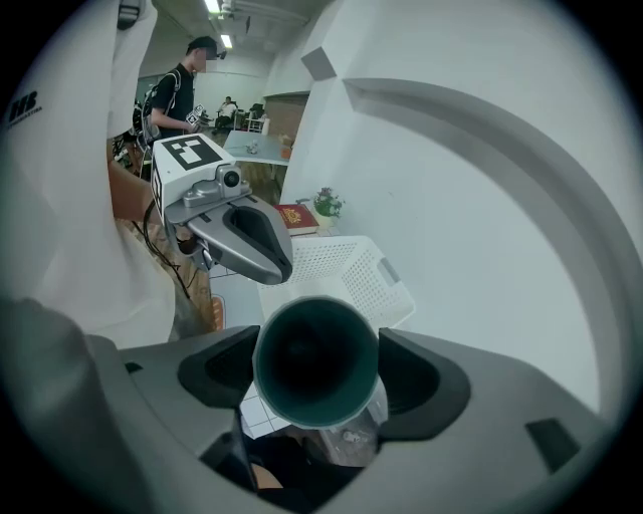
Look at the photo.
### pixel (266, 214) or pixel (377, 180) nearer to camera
Pixel (266, 214).

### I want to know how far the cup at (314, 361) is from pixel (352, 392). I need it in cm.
4.0 cm.

